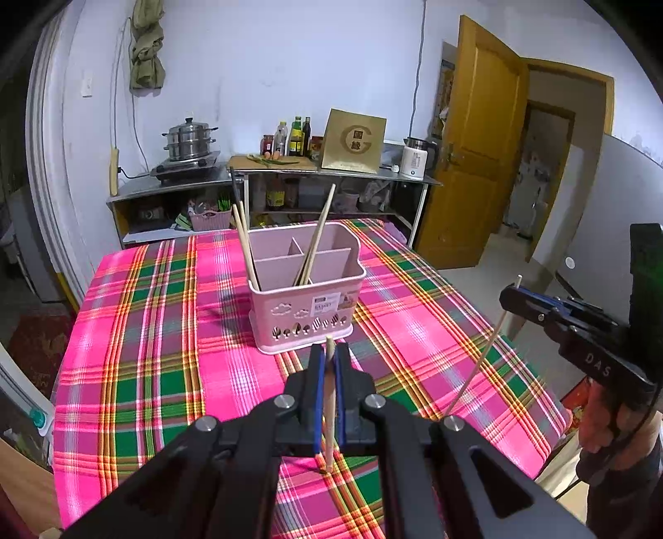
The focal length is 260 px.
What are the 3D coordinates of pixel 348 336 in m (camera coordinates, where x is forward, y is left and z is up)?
(0.379, -0.030, -0.078)

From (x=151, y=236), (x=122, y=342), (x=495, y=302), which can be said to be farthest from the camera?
(x=495, y=302)

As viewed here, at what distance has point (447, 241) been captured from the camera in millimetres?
1737

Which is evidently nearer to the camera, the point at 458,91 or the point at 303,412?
the point at 303,412

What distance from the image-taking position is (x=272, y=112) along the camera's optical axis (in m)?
1.258

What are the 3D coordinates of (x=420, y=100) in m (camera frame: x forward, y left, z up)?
(1.373, -0.656, 1.311)

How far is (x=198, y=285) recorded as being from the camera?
0.426 meters

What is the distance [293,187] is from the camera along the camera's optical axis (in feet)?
4.828

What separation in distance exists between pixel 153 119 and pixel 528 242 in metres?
4.665

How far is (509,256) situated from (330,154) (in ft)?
8.166

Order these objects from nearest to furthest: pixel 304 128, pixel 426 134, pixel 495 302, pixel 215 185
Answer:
pixel 215 185 → pixel 304 128 → pixel 426 134 → pixel 495 302

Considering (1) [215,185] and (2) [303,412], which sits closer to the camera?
(2) [303,412]

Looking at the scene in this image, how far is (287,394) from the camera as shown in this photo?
8.4cm

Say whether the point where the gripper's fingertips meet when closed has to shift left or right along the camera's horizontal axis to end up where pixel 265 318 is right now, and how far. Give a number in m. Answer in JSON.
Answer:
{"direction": "left", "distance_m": 0.075}

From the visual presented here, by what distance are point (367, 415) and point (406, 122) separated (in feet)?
6.284

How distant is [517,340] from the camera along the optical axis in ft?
3.689

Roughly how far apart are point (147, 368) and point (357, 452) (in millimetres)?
340

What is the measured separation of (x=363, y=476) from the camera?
0.214 metres

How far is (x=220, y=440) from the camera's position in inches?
2.38

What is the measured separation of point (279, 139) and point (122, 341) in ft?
4.691

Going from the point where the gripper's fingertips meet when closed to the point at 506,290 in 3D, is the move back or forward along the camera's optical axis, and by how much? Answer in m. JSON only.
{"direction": "forward", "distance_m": 0.032}

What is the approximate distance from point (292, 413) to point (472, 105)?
1.811 meters

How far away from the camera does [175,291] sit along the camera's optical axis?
0.404 meters

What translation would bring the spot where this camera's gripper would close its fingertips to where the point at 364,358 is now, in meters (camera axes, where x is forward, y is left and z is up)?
(0.215, -0.052, -0.069)

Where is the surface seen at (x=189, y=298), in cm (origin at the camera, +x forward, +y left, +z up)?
(39.5, 23.9, -2.4)

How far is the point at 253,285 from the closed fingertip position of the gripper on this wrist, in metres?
0.178
